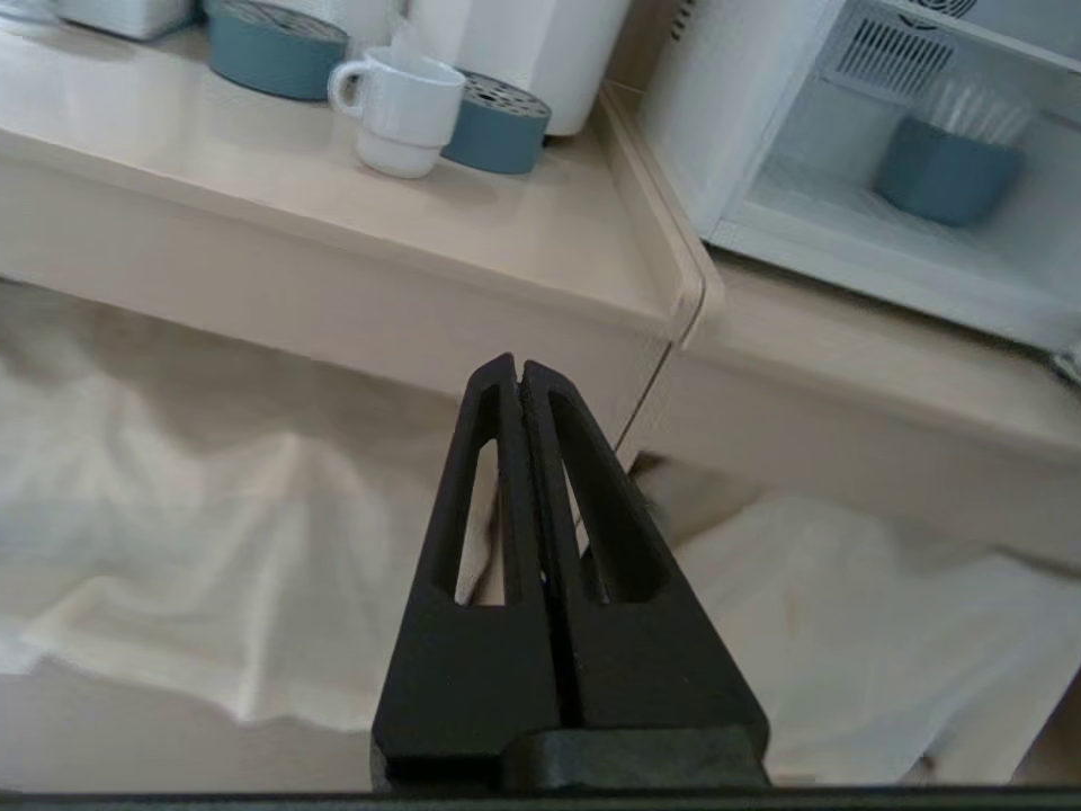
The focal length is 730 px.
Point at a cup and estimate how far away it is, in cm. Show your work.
Location: (401, 108)
Endpoints: (353, 60), (442, 148)
Size in pixels = sqrt((442 - 353)^2 + (148 - 60)^2) = 125 px
Actual size: about 8.3 cm
Distance from the camera = focal length * actual size / size in pixels = 730 * 8.3 / 125 = 48.5 cm
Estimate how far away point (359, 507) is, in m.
0.721
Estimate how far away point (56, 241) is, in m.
0.467
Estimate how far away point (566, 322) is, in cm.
48.0
